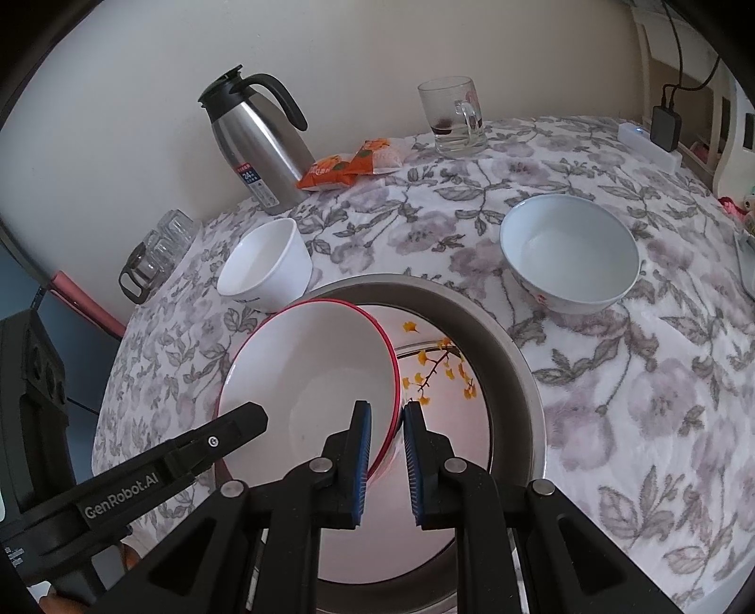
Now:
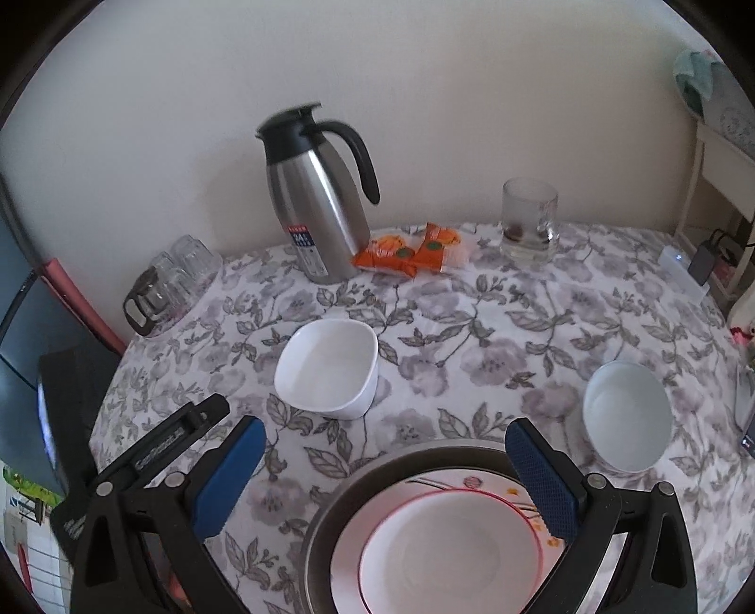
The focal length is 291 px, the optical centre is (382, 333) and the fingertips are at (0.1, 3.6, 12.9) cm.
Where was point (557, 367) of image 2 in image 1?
[490, 226]
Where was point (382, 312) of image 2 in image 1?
[320, 217]
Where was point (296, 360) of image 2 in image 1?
[243, 266]
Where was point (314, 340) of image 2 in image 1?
[258, 247]
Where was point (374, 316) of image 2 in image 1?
[313, 222]
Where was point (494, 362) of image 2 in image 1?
[421, 232]
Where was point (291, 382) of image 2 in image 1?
[238, 284]
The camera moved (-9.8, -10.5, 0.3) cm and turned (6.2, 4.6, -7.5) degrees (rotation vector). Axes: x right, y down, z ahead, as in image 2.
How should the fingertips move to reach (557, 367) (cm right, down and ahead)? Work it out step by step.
Match in image 1: (490, 226)
Lens distortion: too large to triangulate
Estimated depth: about 28.8 cm
Right of the camera: about 19.9 cm
Down from the camera: about 3.9 cm
From the fingertips = (right, down, depth) - fingertips = (19.9, 3.9, 28.8) - (0.1, 3.6, 12.9) = (19.8, 0.3, 15.9) cm
Would the fingertips close on that exact spot? no
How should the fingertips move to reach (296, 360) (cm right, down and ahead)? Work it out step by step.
Match in image 1: (243, 266)
Lens distortion: too large to triangulate
Estimated depth: about 32.4 cm
Right of the camera: about -9.9 cm
Down from the camera: about 3.1 cm
From the fingertips = (right, down, depth) - fingertips = (-9.9, 3.1, 32.4) - (0.1, 3.6, 12.9) = (-10.0, -0.5, 19.5) cm
Would the fingertips close on that exact spot? no
